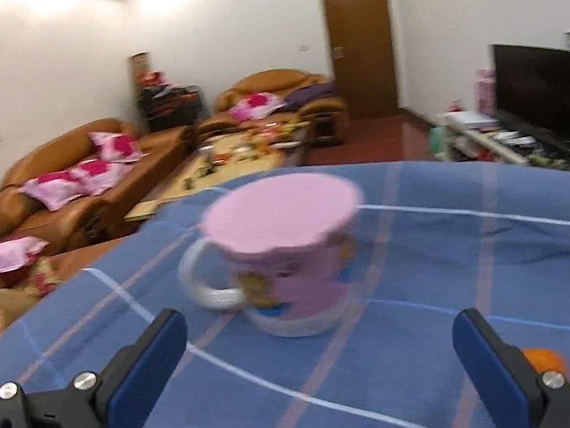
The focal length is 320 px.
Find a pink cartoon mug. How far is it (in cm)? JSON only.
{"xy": [282, 232], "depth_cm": 17.4}
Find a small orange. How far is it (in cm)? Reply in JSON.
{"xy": [544, 360], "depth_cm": 12.2}
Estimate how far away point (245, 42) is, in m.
3.57
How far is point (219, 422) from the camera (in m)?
0.15
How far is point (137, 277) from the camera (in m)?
0.24
